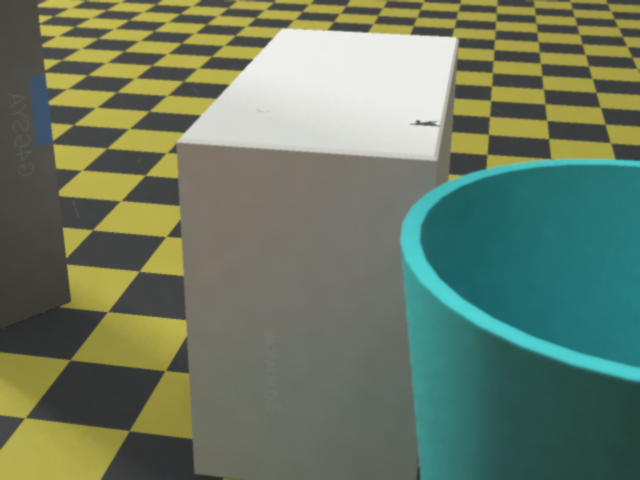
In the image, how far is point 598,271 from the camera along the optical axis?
18.7cm

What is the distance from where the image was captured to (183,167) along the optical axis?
20.8 cm

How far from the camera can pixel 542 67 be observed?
0.613 metres

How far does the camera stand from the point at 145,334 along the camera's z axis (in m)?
0.307

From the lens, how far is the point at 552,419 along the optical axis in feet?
0.405

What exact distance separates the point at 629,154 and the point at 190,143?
31.8 centimetres

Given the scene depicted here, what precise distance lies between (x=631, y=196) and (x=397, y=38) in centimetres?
12.7

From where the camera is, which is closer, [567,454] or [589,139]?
[567,454]

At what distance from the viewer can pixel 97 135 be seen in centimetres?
48.3

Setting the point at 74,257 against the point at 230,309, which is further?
the point at 74,257

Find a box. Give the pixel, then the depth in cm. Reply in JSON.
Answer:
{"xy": [310, 254], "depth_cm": 21.1}

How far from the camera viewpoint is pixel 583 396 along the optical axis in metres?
0.119

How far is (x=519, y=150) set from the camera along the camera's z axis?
0.470m

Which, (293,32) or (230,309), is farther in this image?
(293,32)

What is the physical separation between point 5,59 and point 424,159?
0.477 feet

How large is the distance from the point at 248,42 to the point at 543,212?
0.509 m

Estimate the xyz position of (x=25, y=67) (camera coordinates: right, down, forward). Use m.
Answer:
(-0.088, -0.052, 0.285)

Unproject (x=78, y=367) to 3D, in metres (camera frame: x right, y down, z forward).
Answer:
(-0.073, 0.039, 0.289)
